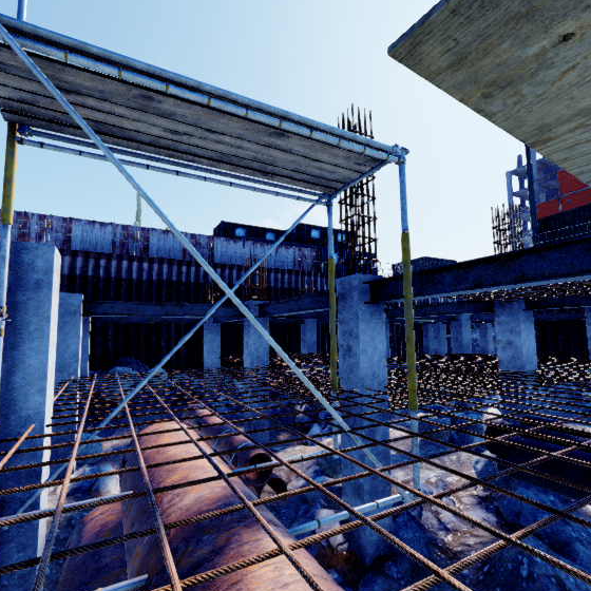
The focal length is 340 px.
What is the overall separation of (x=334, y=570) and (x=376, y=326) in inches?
159

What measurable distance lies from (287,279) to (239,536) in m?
20.1

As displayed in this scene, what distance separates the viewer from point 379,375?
235 inches

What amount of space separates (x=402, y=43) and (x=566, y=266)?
11.4 feet

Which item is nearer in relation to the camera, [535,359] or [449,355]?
[535,359]

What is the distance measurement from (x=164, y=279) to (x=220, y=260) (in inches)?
195

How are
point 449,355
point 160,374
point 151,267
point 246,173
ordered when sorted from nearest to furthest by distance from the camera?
1. point 246,173
2. point 160,374
3. point 449,355
4. point 151,267

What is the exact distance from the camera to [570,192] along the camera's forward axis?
50688 millimetres

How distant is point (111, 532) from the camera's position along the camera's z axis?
4195 mm

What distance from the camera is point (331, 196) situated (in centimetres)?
531

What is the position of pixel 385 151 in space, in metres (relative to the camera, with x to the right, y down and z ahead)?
(1.10, -1.75, 4.18)

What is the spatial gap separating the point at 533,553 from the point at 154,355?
18.5 meters

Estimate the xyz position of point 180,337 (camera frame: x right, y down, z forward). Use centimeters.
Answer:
(-631, 231, 1839)

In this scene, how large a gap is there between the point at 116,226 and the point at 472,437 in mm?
20229

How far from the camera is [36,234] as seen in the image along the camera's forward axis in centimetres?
1768

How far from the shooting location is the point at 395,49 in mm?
1093

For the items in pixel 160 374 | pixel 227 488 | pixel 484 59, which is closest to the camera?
pixel 484 59

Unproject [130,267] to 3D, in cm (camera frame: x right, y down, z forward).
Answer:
(-872, -146, 1763)

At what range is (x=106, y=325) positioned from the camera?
16.8 meters

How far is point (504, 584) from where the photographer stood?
454 centimetres

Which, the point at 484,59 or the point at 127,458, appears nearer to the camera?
the point at 484,59

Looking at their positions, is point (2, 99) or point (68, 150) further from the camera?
point (68, 150)

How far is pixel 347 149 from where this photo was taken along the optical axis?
409cm
